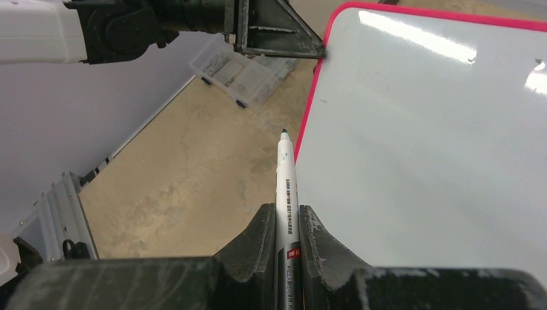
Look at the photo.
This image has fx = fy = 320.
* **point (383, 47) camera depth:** 29 cm.
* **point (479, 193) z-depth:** 24 cm.
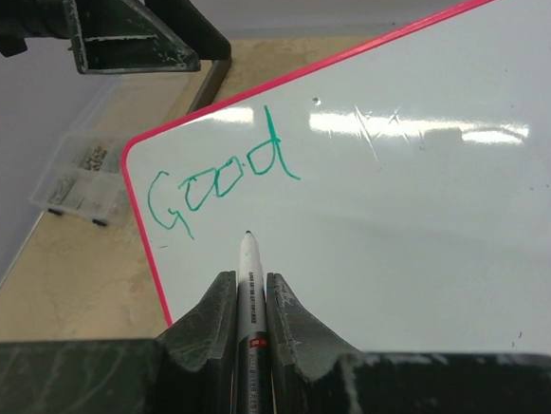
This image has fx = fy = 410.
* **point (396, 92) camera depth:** 28 cm.
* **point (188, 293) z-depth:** 36 cm.
